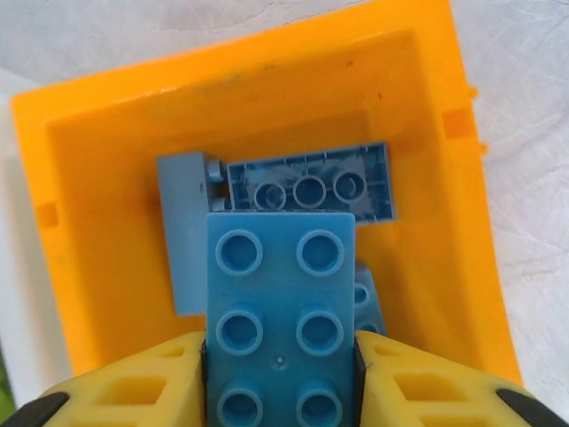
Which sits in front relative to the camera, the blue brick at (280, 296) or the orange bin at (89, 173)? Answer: the blue brick
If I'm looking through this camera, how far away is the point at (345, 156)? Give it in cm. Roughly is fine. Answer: 14 cm
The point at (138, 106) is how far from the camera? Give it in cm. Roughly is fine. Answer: 10 cm
